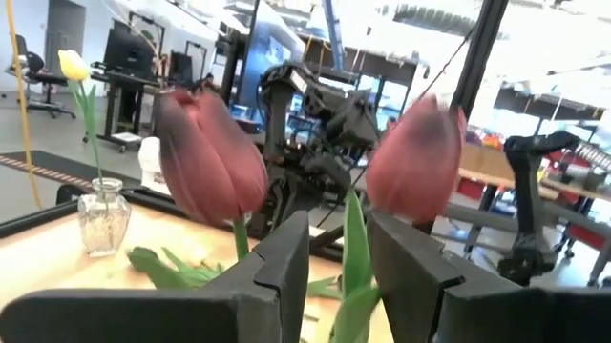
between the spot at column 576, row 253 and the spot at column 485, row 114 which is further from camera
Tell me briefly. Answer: The spot at column 485, row 114.
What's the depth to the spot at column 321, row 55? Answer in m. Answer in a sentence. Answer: I'd estimate 5.33 metres.
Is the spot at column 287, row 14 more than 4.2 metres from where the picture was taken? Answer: yes
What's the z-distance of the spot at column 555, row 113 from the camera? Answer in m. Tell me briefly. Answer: Looks like 4.67 metres.
